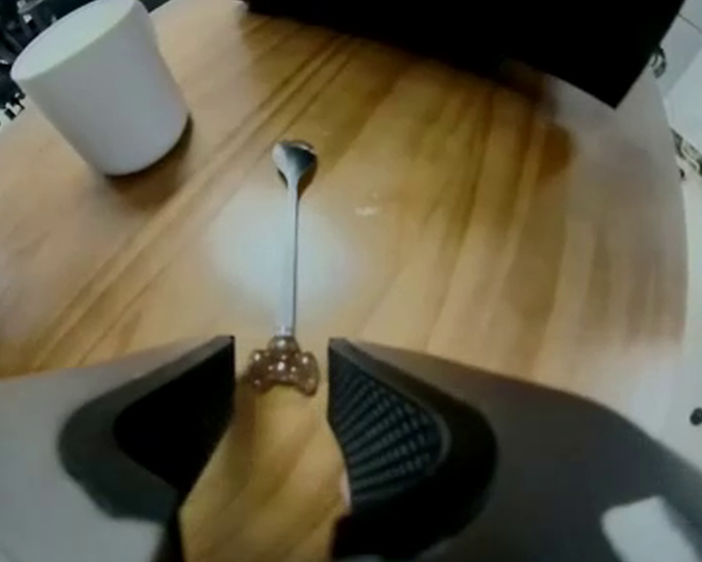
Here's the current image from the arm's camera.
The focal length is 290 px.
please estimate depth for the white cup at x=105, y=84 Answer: 91mm
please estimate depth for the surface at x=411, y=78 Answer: 187mm
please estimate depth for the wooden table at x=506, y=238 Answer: 156mm
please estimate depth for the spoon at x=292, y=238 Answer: 146mm
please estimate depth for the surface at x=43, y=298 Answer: 122mm
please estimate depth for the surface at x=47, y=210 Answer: 136mm
